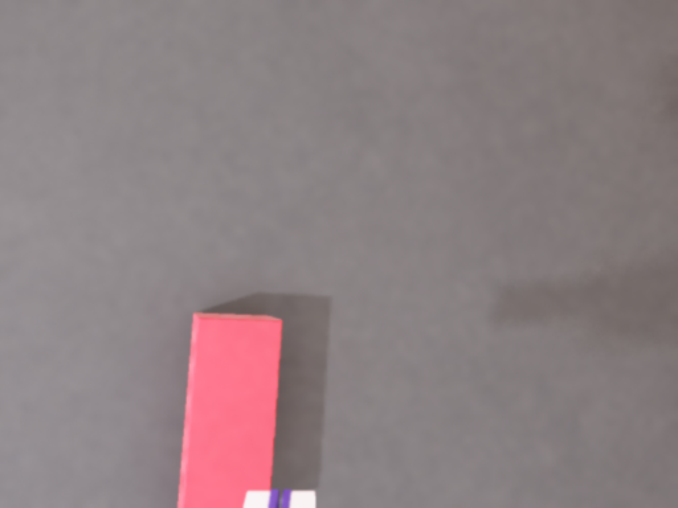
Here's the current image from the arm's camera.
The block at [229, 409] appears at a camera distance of 8 inches.
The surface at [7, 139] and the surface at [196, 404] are 6 inches apart.
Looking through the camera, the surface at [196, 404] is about 8 inches away.
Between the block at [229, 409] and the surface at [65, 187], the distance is 5 inches.
